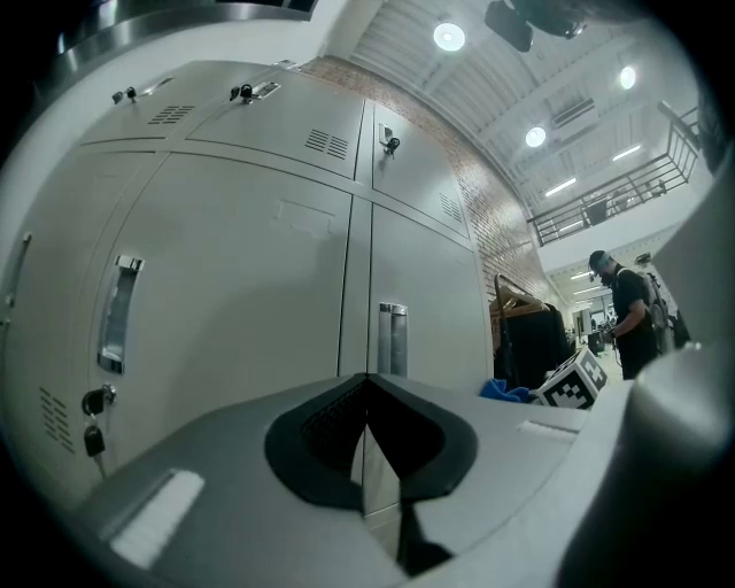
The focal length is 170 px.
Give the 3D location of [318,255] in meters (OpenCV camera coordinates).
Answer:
(-0.052, -0.040, 0.178)

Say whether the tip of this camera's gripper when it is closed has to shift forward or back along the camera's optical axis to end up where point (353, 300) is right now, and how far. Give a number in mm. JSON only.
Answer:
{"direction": "forward", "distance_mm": 75}

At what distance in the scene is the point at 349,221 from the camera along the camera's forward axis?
0.685 feet

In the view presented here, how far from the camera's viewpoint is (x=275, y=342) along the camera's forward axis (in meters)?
0.139

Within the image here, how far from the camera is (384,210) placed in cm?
24.4

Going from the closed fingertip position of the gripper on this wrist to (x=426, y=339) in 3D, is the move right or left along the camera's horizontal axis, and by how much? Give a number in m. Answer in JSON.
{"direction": "right", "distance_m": 0.071}

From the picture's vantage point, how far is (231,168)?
5.85 inches

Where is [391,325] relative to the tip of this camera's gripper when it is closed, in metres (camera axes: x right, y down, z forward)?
(0.019, -0.015, 0.090)

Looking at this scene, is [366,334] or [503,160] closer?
[366,334]

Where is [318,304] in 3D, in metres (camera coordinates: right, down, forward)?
(-0.048, 0.012, 0.166)

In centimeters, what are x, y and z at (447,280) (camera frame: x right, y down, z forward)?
(13.3, -2.0, 27.5)

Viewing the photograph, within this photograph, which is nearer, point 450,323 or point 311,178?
point 311,178

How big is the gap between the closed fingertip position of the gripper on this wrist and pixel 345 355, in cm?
6.5

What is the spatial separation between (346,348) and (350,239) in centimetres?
12.5

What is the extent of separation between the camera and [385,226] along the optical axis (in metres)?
0.236

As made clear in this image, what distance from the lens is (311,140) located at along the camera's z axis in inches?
8.47

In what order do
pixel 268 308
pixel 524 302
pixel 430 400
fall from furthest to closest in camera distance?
pixel 524 302
pixel 268 308
pixel 430 400

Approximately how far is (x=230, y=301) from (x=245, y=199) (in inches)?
4.43

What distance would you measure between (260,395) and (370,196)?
0.904 ft

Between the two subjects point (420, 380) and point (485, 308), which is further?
point (485, 308)

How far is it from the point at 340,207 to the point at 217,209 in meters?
0.142

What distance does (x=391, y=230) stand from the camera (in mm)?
240

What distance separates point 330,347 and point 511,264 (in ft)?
10.770

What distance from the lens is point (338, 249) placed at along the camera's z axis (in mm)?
191

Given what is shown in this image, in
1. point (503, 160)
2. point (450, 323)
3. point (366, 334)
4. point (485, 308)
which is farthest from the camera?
point (503, 160)

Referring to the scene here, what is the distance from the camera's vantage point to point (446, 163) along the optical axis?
1.461ft

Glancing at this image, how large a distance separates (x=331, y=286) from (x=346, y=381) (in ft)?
0.343
